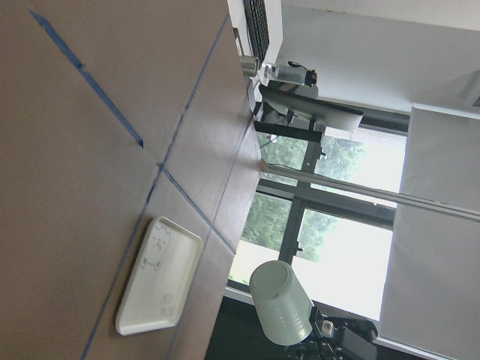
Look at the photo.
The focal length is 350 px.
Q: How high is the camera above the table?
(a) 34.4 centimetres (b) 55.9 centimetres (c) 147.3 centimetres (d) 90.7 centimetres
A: (a)
